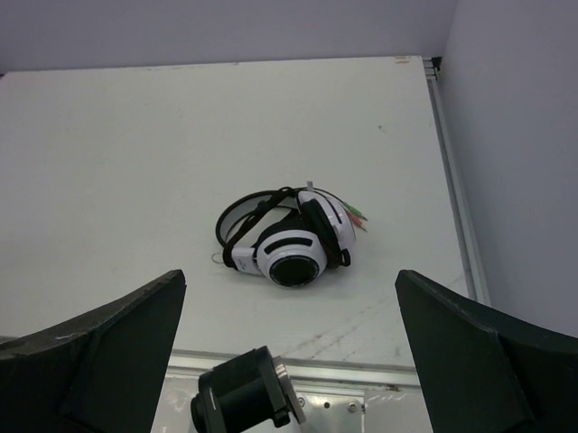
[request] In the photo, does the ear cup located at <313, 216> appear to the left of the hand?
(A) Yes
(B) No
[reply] (B)
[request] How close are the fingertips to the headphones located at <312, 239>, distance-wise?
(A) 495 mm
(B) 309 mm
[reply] (B)
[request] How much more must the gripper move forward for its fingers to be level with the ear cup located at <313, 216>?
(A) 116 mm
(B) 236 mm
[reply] (B)
